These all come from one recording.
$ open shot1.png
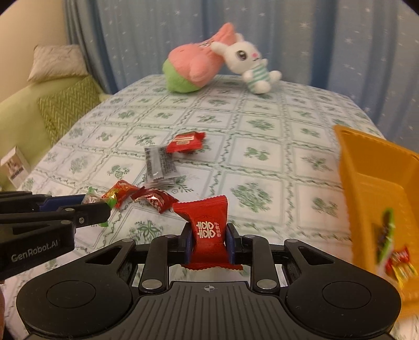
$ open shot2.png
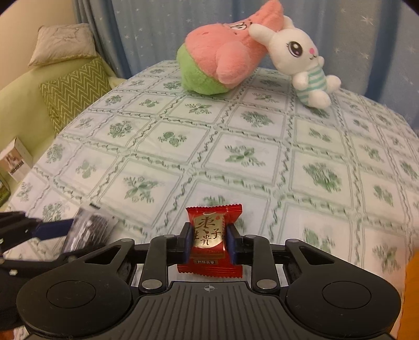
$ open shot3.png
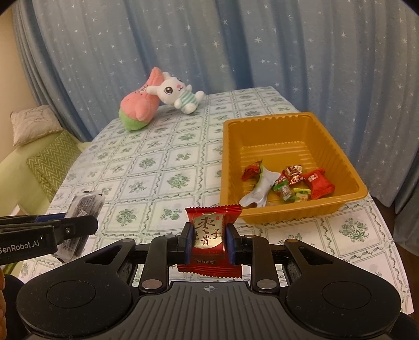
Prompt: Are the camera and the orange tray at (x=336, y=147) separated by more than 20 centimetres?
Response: Yes.

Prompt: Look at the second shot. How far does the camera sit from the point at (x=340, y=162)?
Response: Roughly 22.3 centimetres from the viewpoint.

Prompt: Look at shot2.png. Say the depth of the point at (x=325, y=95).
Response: Roughly 27.3 centimetres from the viewpoint.

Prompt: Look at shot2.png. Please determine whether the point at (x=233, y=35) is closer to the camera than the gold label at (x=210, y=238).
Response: No.

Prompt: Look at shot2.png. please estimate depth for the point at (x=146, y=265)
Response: Close to 6.8 centimetres.

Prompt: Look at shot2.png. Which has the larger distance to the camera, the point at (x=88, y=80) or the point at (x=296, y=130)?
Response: The point at (x=88, y=80), by depth.

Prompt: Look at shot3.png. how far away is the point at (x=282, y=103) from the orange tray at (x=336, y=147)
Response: Roughly 35.9 centimetres.

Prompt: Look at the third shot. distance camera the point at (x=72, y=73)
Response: Around 98.1 centimetres.

